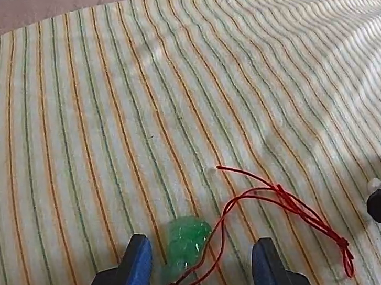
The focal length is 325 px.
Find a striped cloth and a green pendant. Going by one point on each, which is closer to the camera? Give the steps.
Striped cloth: at (302, 84), depth ≈ 18.9 cm
Green pendant: at (186, 247), depth ≈ 12.7 cm
Depths: 12.7 < 18.9
Closer to the camera: green pendant
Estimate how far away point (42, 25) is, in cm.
18.7
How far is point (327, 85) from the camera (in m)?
0.192
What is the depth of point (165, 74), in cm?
17.6
